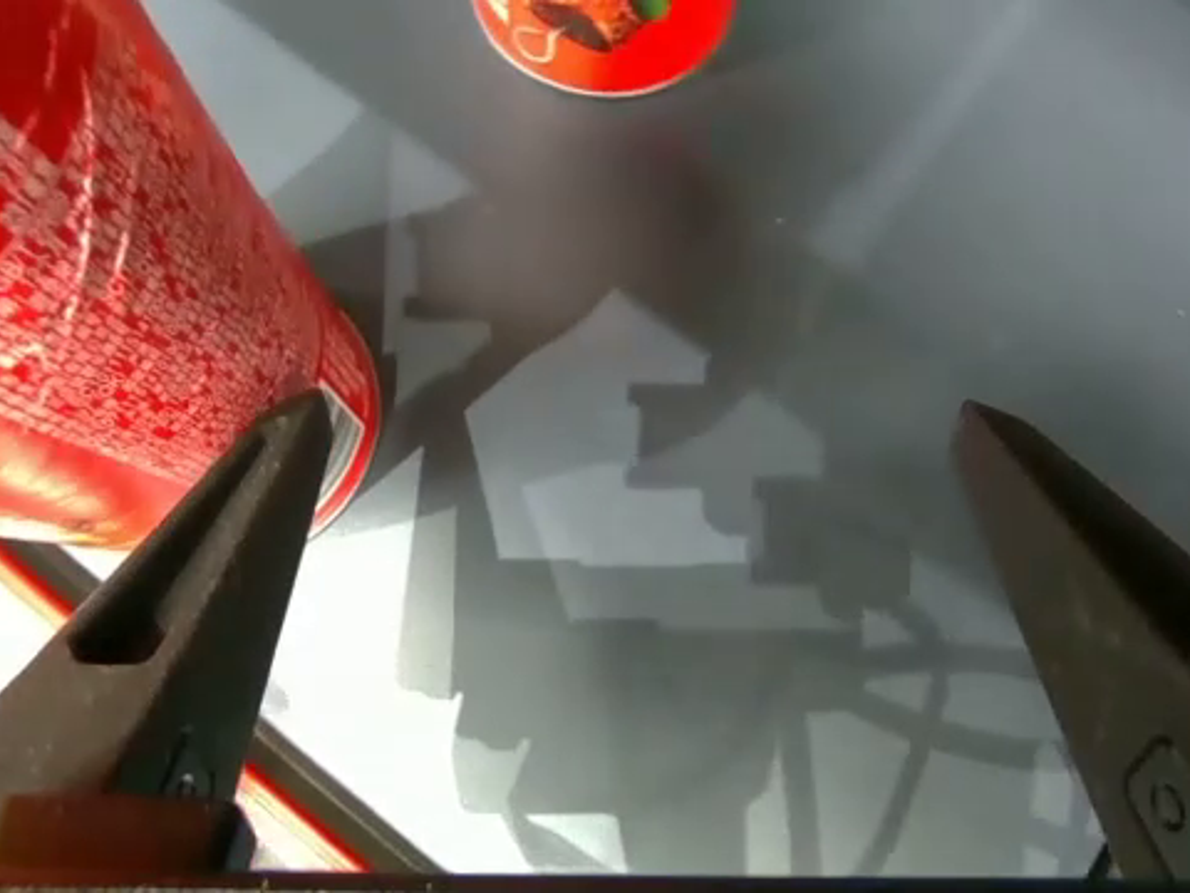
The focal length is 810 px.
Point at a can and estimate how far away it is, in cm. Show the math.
Location: (606, 48)
Endpoints: (497, 48), (715, 48)
Apparent span = 715 - 497 = 218 px
Real span ≈ 5.6 cm
Distance from the camera = focal length · real span / apparent span = 810 · 5.6 / 218 = 20.8 cm
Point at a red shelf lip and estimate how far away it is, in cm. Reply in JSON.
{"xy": [16, 574], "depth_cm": 17.7}
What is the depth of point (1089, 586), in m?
0.088
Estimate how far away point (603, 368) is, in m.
0.206
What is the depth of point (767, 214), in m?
0.219
